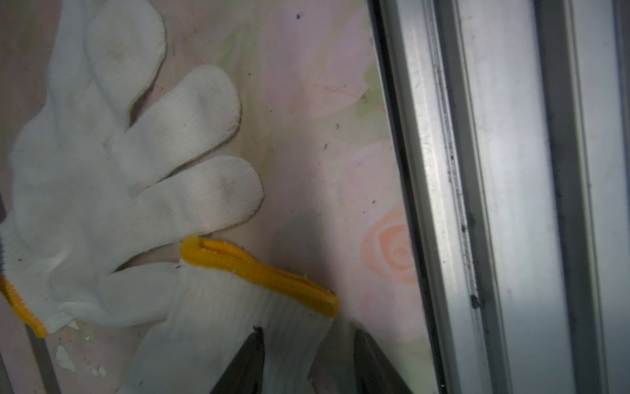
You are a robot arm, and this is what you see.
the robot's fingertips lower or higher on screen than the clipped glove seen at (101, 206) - lower
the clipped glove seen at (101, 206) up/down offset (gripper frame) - 3.9 centimetres up
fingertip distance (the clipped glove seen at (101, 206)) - 12.2 centimetres
